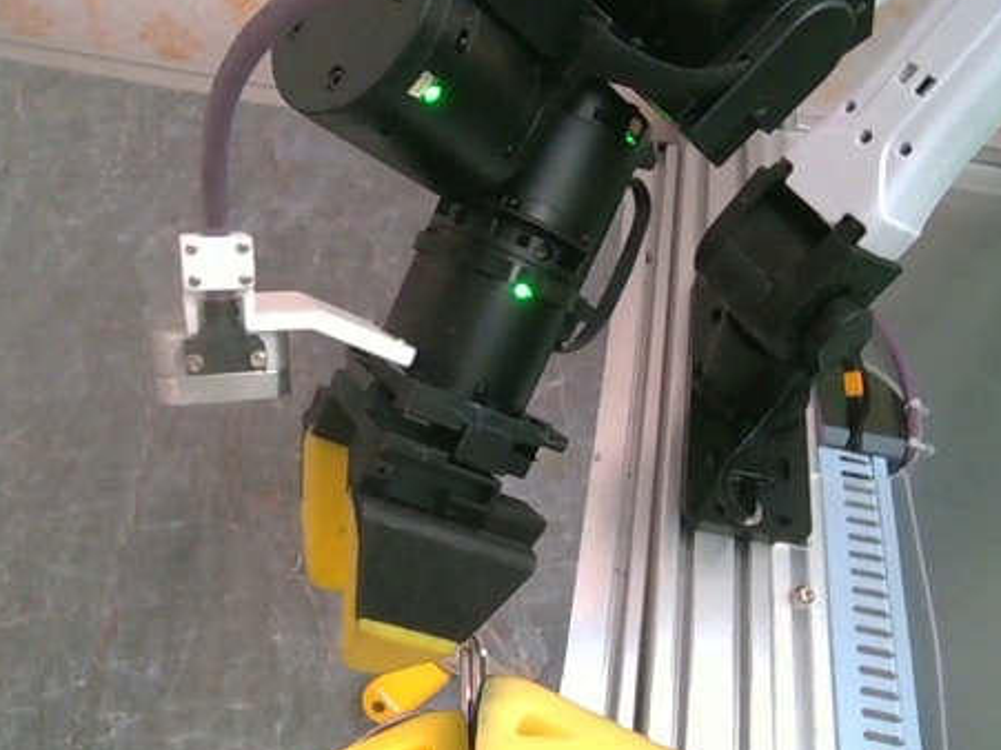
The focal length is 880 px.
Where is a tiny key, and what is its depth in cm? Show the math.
Position in the image: (402, 691)
Endpoints: (362, 708), (445, 670)
Size in the image = sqrt((445 - 362)^2 + (708 - 670)^2) = 91 px
True size: about 4.2 cm
Depth = focal length * true size / size in the image = 880 * 4.2 / 91 = 40.6 cm
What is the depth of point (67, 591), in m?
0.43
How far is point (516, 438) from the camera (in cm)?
26.5
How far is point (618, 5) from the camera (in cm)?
25.9
